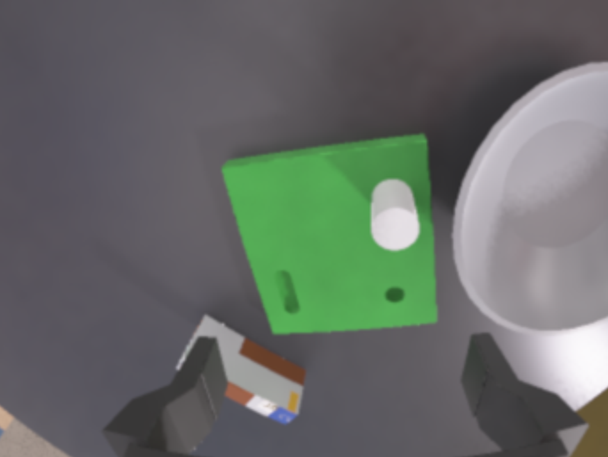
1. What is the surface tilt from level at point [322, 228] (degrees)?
~0 deg
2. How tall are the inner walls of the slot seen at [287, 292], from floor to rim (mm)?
~4 mm
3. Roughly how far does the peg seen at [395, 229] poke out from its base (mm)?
~25 mm
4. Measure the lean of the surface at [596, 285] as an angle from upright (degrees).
~35 deg
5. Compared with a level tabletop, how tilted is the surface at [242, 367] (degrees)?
~90 deg
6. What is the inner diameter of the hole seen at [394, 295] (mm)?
~9 mm
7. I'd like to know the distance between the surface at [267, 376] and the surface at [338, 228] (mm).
~97 mm
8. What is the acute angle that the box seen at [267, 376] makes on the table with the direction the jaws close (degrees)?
~35 deg
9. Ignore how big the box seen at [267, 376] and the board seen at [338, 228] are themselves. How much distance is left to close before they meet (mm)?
~23 mm
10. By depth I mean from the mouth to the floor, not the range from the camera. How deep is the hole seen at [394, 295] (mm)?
~6 mm
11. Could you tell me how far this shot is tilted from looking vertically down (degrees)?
~31 deg
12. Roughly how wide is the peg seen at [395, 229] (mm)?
~16 mm
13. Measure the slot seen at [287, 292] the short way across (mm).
~8 mm
